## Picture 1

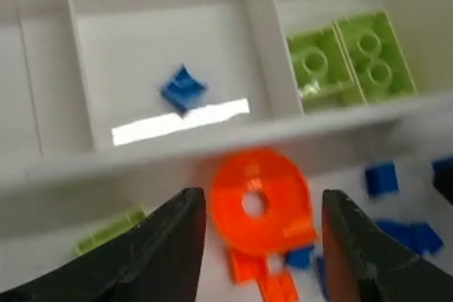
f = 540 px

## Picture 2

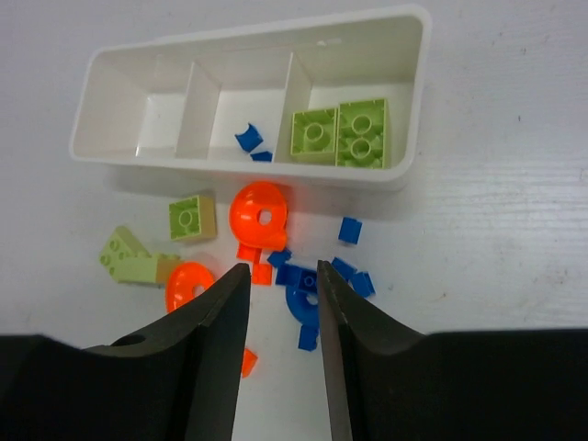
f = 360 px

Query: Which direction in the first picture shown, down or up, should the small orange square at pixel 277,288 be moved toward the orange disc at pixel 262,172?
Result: up
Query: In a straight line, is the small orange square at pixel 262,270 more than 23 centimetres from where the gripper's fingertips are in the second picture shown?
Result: no
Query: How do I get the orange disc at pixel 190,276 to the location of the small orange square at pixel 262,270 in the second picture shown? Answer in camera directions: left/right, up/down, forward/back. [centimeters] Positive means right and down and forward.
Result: (5.8, -0.6, -1.2)
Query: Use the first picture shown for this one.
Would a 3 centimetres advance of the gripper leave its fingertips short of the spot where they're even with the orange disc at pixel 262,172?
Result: yes
